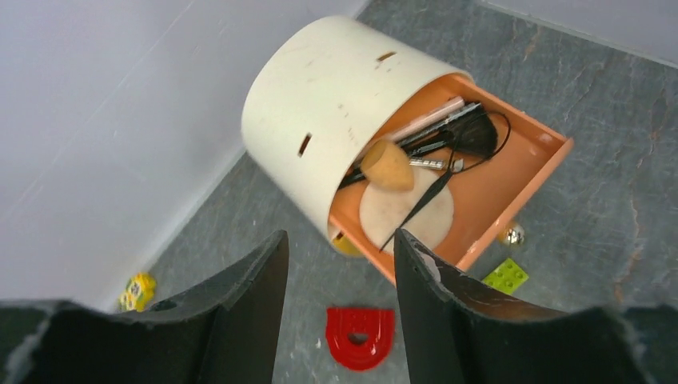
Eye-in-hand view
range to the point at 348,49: 13.4 in.
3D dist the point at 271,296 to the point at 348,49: 11.5 in.
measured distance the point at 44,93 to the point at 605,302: 28.5 in.
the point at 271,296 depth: 4.3 in.
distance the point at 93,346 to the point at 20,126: 21.7 in.
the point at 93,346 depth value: 1.5 in.
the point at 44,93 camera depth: 16.7 in.
